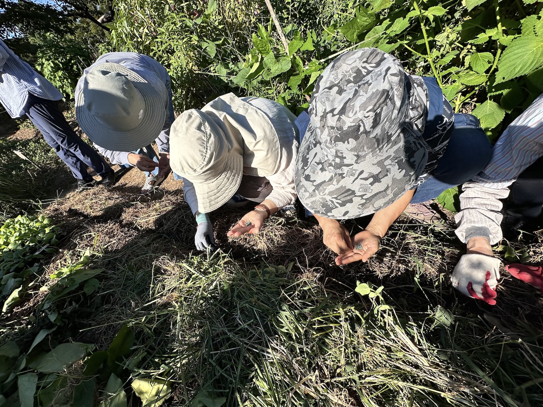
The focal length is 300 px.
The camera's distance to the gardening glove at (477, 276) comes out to 73.3 cm.
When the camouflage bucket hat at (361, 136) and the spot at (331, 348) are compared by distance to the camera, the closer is the camouflage bucket hat at (361, 136).
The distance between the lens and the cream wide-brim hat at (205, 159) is 73.0 cm.
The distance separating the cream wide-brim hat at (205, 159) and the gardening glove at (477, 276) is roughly 73.4 cm.
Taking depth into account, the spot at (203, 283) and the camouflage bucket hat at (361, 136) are 56.0 cm apart.
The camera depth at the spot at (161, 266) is 90.2 cm.
